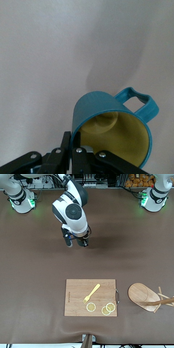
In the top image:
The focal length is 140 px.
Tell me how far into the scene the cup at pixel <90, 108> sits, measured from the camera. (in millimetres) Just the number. 148
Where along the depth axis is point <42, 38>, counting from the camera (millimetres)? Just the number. 267
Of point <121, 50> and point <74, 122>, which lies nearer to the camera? point <74, 122>
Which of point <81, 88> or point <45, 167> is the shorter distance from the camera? point <45, 167>
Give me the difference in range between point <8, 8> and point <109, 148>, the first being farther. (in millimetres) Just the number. 60
